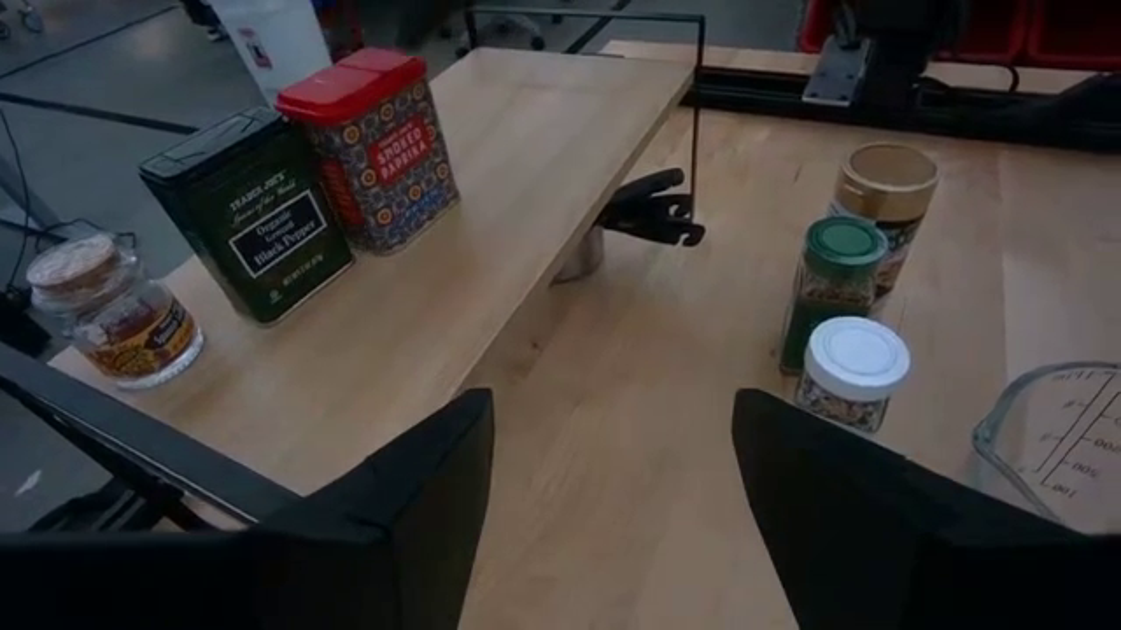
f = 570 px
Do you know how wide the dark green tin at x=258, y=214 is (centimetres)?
6.3 cm
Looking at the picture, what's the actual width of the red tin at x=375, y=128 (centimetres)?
6.6 cm
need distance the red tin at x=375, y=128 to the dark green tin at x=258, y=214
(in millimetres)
66 mm
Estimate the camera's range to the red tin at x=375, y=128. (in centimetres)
26.5 cm
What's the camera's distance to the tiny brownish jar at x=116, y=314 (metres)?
0.231 m
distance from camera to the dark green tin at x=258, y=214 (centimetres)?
24.4 cm
